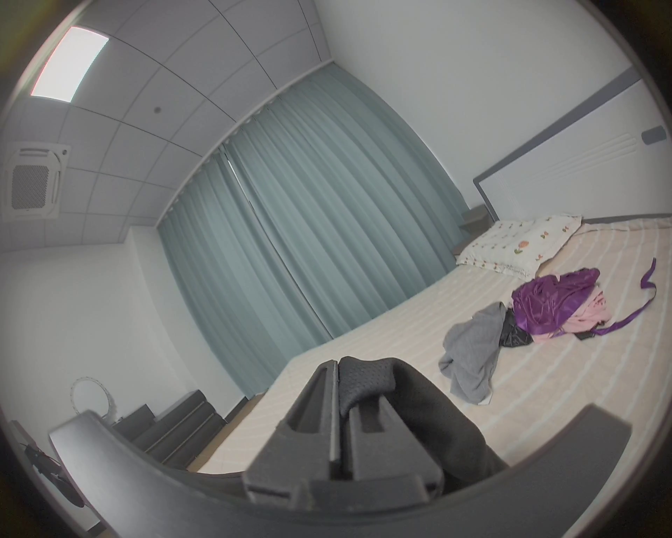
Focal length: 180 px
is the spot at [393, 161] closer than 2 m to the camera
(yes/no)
Yes
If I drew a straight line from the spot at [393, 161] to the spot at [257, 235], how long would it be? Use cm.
145.2 cm
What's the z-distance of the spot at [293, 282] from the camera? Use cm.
167.0 cm
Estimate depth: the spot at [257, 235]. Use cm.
169.5 cm
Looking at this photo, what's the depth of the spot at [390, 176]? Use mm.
1422 mm
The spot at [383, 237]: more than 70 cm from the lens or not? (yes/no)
Yes
